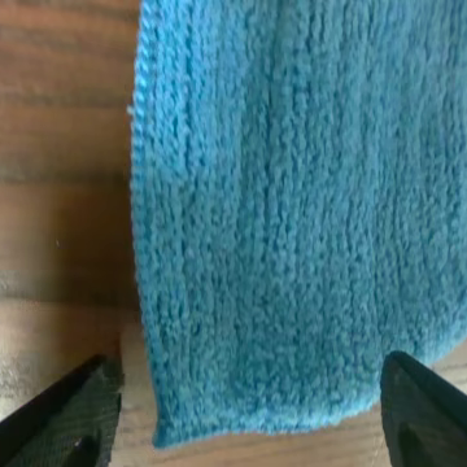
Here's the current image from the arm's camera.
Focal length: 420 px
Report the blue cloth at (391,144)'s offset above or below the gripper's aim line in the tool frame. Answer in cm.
4.7 cm up
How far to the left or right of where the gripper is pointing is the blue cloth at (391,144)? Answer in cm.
3.7 cm to the right
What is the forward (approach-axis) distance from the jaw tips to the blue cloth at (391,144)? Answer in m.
Roughly 0.033 m
